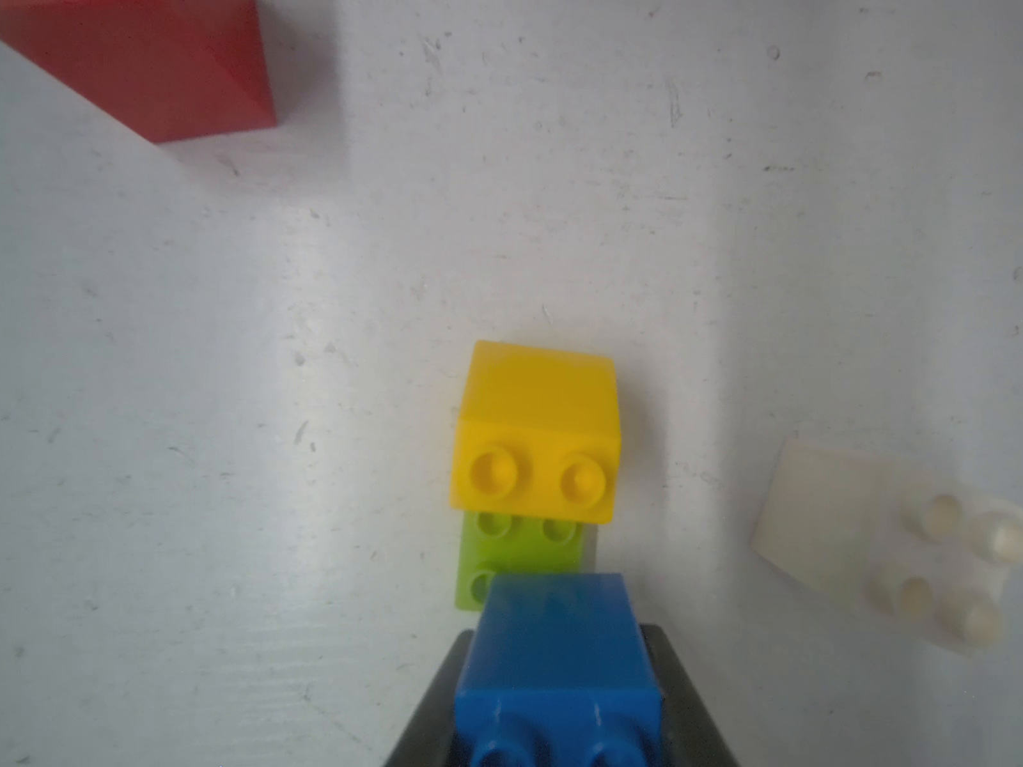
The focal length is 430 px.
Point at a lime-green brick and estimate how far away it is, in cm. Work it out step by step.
Location: (520, 550)
Opposite edges: (458, 559), (577, 571)
Size in the image = √((577 - 458)² + (571 - 559)²) = 120 px
Actual size ≈ 2.8 cm
Distance from the camera = focal length × actual size / size in the image = 430 × 2.8 / 120 = 10.0 cm
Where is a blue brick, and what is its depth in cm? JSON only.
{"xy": [557, 636], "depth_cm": 7.8}
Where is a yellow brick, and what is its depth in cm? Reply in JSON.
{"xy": [536, 432], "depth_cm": 8.3}
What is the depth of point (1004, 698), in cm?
12.8
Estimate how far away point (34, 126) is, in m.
0.104
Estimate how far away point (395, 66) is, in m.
0.109
